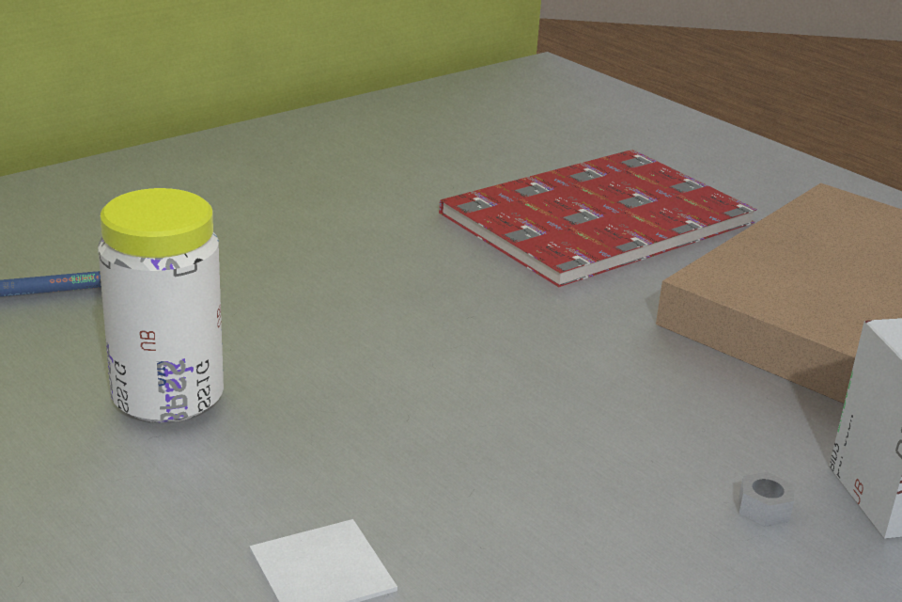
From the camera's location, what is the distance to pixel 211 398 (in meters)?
0.717

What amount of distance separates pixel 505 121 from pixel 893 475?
1.911 ft

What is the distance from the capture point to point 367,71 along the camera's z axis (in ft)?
3.990

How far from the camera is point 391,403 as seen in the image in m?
0.742

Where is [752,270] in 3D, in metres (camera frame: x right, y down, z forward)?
(0.196, -0.020, 0.842)

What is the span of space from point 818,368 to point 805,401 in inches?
0.84

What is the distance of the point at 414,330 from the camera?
0.816m

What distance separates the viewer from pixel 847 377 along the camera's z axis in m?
0.760

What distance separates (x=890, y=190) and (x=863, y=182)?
0.024 m

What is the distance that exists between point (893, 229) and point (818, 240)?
6.4cm

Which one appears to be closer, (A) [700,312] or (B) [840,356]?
(B) [840,356]

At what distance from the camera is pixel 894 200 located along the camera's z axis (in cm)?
103.9

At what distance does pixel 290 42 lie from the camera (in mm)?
1145

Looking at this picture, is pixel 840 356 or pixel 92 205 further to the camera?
pixel 92 205

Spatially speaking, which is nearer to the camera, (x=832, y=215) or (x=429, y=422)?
(x=429, y=422)

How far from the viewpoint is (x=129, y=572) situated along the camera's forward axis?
0.605 metres

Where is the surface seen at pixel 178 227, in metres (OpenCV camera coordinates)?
(-0.139, -0.038, 0.661)
